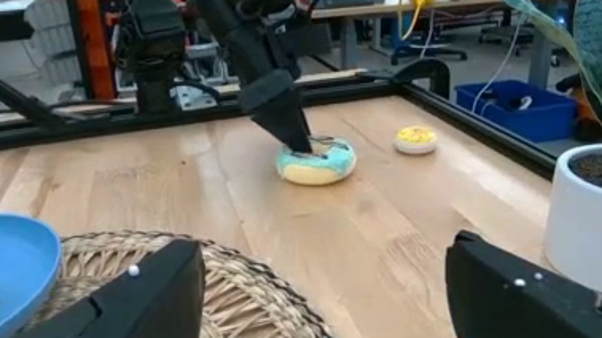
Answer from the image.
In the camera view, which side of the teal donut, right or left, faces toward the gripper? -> left
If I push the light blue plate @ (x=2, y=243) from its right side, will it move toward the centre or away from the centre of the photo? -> away from the centre
